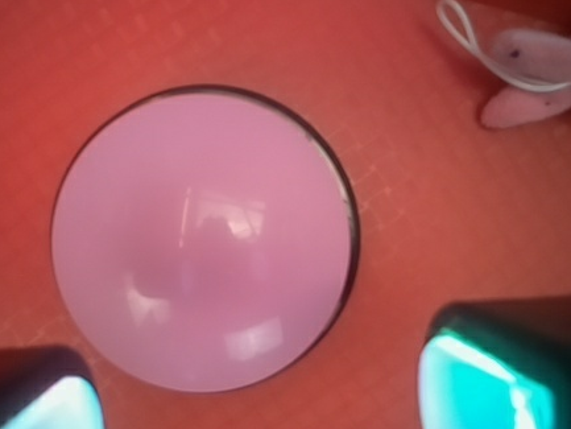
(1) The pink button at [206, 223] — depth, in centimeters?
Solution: 9.9 centimeters
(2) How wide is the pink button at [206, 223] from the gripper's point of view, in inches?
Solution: 2.8 inches
